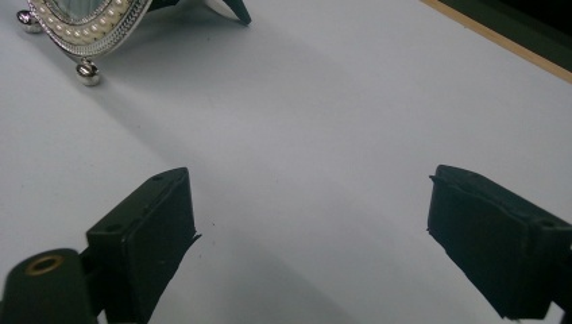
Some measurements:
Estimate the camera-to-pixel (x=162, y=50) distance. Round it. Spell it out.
nineteen centimetres
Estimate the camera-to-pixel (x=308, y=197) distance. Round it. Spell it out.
fifteen centimetres
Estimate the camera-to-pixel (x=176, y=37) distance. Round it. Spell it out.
twenty centimetres
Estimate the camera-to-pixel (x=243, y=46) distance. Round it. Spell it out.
twenty-one centimetres
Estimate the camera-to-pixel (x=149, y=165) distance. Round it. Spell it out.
fourteen centimetres
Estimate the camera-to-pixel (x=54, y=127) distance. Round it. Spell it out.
fourteen centimetres
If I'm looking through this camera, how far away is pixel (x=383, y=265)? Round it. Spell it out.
fourteen centimetres
